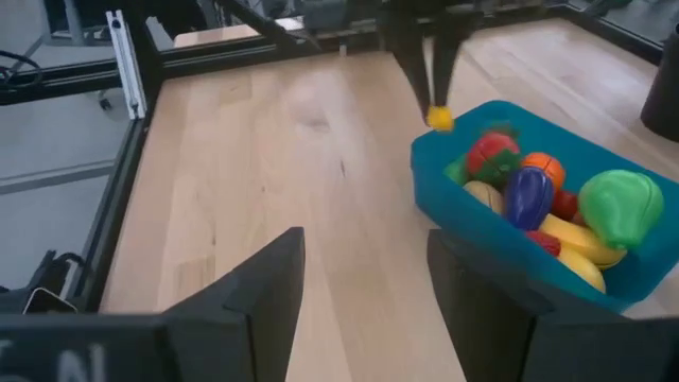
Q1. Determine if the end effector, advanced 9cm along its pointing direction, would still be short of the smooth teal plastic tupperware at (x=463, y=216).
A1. yes

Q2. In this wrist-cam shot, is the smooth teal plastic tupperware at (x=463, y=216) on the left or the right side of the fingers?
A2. right

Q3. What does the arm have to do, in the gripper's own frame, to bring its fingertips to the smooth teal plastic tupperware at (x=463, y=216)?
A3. right 9.2cm, down 6.5cm, forward 16.3cm

